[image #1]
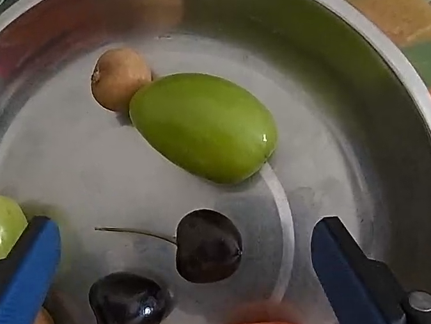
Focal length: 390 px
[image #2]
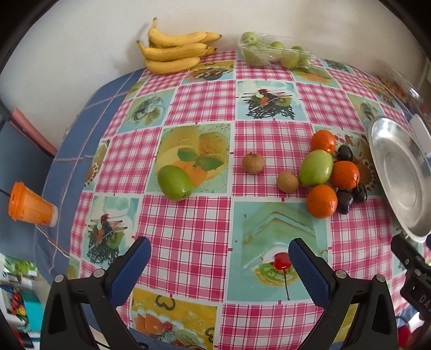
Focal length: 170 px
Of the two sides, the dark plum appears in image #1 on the left.
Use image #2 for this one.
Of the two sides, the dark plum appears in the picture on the right.
